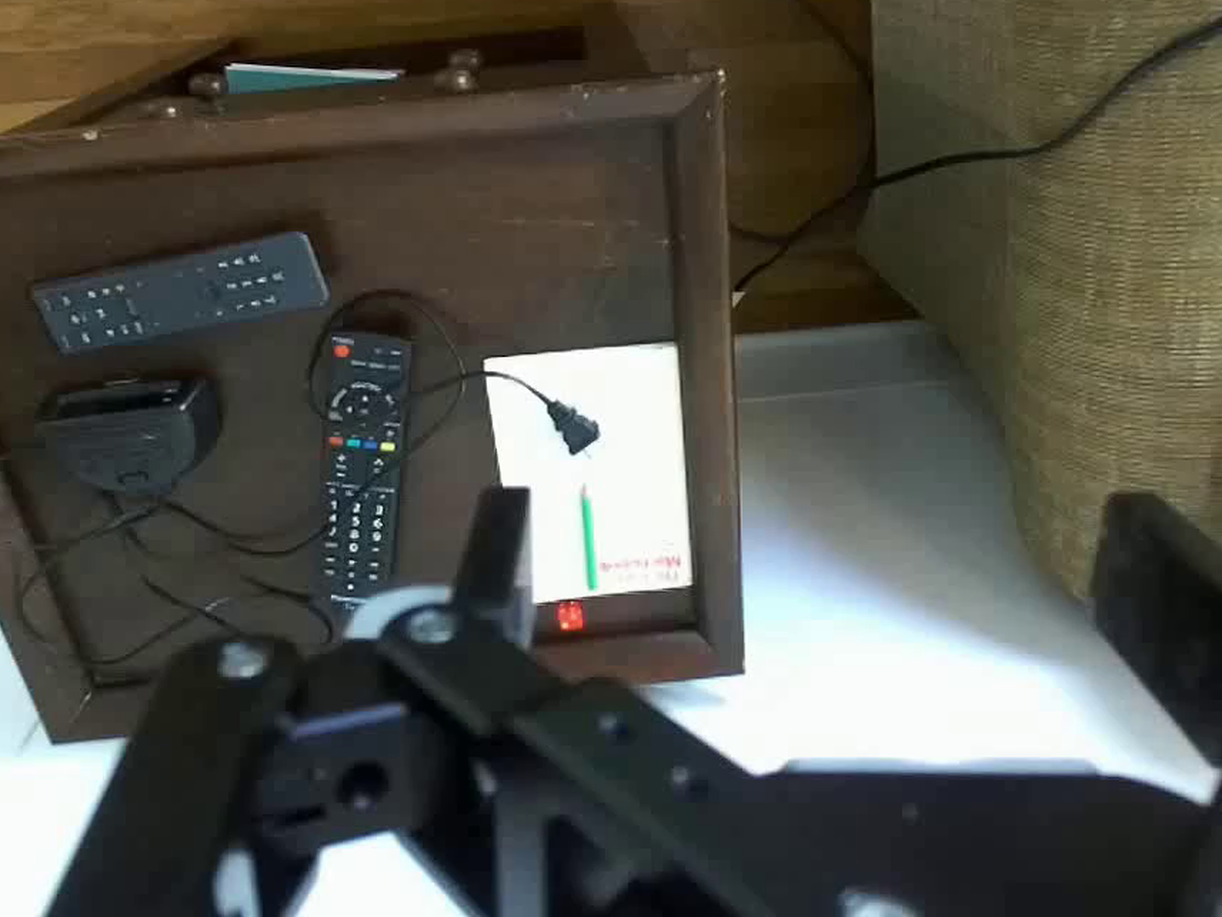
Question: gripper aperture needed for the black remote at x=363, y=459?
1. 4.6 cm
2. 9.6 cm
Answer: 1.

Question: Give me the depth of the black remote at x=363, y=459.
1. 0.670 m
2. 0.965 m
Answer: 1.

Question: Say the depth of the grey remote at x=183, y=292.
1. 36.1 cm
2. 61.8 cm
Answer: 2.

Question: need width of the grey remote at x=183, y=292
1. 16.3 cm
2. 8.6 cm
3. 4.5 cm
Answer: 3.

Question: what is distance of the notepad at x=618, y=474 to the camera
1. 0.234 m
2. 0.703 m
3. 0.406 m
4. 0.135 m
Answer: 2.

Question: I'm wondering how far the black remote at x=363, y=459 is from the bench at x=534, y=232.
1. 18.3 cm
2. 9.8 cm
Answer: 1.

